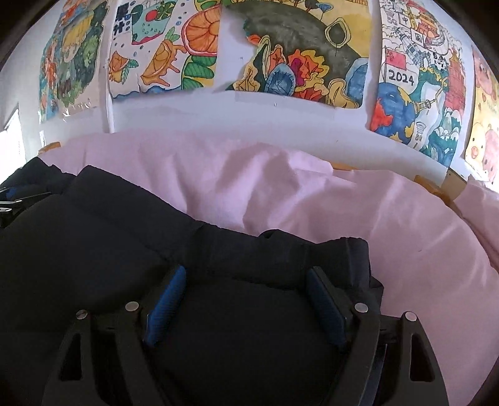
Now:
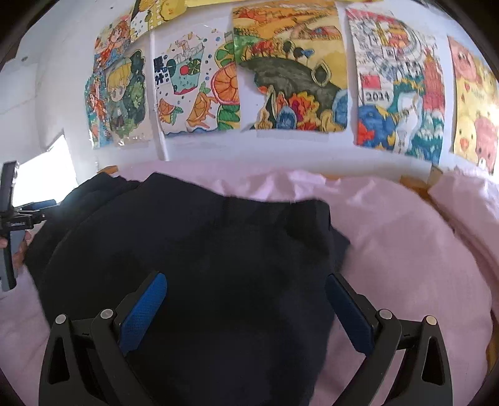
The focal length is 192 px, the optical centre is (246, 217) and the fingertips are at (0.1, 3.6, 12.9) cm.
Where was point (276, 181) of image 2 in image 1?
[264, 166]
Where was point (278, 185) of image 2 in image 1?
[267, 171]
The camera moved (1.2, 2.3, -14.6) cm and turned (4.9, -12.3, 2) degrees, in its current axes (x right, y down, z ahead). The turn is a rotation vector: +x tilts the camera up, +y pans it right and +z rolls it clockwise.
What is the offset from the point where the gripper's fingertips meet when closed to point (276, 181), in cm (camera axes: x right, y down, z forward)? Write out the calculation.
Match in image 1: (264, 166)
Lens distortion: small
With the camera's turn undone = (264, 166) rotated by (-4.9, 12.3, -2) degrees = (305, 180)
Shift in x = 305 − 276 = 29 px
Pixels from centre = 305 − 246 = 59 px
Depth = (focal length × move right − pixels from centre × move ahead) / shift = (192 × 1.2 − 59 × (-14.6)) / 29 = (230.4 − (-861.4)) / 29 = 1091.8 / 29 = 37.6 cm
Right of the camera = (x − centre x) × depth / focal length = (276 − 246) × 37.6 / 192 = 5.9 cm
Down from the camera = (y − centre y) × depth / focal length = (181 − 217) × 37.6 / 192 = -7.1 cm
Offset = (right, down, depth) − fingertips = (5.9, -7.1, 37.6) − (0.1, 3.6, 12.9) = (5.8, -10.7, 24.7) cm
Between the fingers? no
